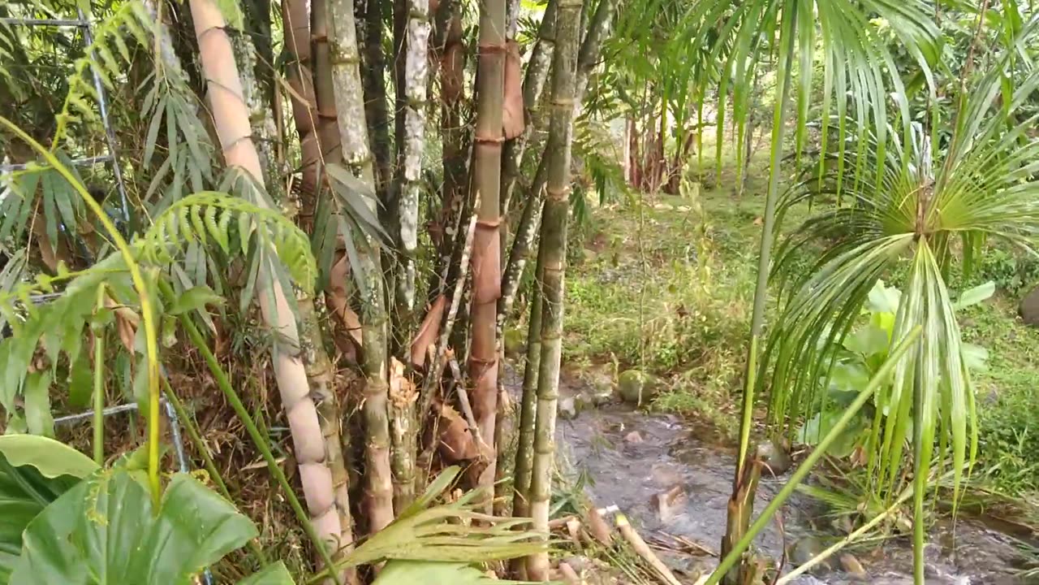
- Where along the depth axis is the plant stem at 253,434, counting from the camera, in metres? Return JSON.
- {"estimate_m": 2.69}
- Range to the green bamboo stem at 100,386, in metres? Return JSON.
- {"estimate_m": 2.48}
